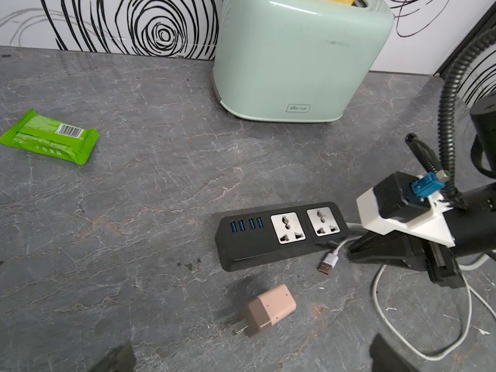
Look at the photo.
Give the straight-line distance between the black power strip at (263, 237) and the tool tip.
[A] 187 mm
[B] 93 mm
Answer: [A] 187 mm
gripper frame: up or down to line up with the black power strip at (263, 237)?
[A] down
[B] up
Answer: [A] down
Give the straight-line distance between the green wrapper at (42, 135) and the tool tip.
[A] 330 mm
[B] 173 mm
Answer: [A] 330 mm
